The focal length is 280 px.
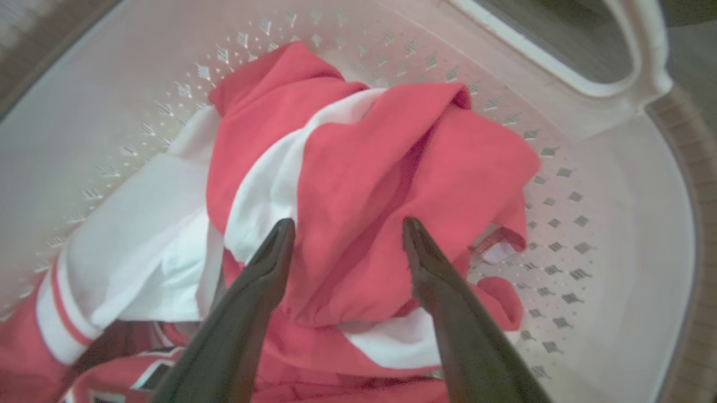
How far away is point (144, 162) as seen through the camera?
0.439 feet

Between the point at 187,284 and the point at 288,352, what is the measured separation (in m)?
0.059

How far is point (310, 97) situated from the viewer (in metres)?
0.121

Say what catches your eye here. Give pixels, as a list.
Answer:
- basket wall (617, 224)
- clothing (359, 184)

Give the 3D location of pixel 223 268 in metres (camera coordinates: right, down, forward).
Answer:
(-0.066, 0.038, 0.136)

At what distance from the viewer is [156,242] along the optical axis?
127 millimetres

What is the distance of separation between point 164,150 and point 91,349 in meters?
0.097

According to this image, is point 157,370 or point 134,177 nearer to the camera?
point 157,370

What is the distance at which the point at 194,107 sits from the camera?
0.456ft

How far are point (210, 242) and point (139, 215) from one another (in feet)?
0.120

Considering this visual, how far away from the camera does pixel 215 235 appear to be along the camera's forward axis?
132 mm

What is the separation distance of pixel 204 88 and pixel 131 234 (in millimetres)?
79

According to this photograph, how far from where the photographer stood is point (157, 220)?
13.0 centimetres

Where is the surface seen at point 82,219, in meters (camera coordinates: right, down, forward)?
(-0.125, 0.013, 0.119)

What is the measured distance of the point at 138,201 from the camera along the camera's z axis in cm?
13.1

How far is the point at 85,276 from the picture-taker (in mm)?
116
